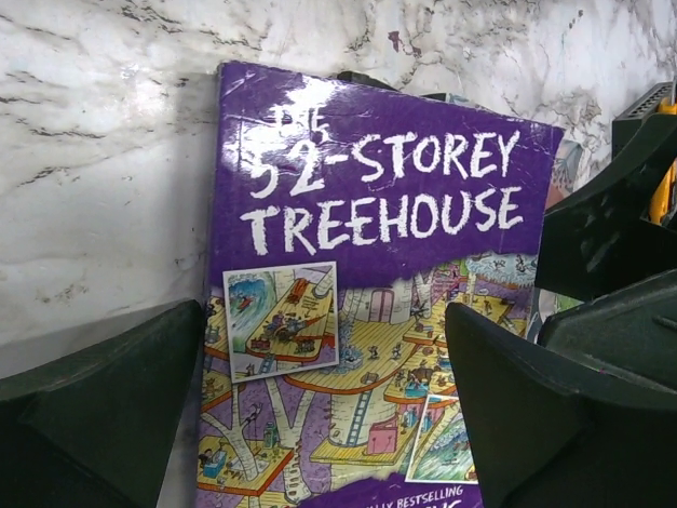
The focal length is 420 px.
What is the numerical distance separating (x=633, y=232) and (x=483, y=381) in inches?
6.41

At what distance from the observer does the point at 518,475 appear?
0.086m

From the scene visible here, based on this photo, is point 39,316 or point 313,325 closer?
point 39,316

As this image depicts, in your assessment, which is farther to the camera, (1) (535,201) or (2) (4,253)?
(1) (535,201)

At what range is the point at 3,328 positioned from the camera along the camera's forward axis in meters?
0.117

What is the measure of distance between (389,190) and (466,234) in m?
0.038

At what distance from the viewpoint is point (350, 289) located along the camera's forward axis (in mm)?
152

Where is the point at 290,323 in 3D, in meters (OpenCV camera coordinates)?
(-0.016, 0.024, 0.147)

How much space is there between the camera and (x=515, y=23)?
0.270 meters

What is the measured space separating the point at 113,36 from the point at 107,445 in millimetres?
112

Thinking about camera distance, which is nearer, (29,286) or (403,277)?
(29,286)

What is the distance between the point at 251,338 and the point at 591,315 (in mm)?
114

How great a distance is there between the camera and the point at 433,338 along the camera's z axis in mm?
167

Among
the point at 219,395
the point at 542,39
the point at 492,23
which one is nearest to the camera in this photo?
the point at 219,395

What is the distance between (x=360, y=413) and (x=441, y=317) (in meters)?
0.049

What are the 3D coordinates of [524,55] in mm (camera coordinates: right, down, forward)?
(125, -134, 284)

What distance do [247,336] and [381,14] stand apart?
155mm

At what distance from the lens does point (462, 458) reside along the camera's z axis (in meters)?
0.181

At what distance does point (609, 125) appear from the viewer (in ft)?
1.352

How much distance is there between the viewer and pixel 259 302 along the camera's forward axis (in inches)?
5.57

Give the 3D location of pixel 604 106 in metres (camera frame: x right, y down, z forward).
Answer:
(0.251, -0.139, 0.396)

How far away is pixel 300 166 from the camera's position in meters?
0.140

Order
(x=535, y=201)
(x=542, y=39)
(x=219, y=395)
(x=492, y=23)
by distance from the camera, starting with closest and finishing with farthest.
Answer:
1. (x=219, y=395)
2. (x=535, y=201)
3. (x=492, y=23)
4. (x=542, y=39)
